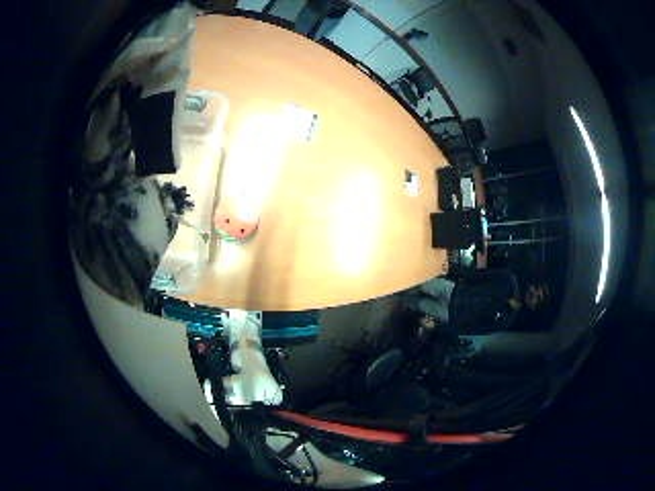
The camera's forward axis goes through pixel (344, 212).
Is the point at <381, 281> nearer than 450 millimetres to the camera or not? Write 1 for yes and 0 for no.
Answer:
0
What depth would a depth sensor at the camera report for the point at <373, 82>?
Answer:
~884 millimetres
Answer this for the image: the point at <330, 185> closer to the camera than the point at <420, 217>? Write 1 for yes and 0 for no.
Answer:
1
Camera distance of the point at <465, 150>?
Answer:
~1386 millimetres
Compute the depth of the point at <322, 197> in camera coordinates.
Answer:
~583 millimetres
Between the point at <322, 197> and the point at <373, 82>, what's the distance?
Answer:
~957 millimetres
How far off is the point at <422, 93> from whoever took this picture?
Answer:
~2008 millimetres
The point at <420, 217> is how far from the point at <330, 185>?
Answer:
~730 millimetres
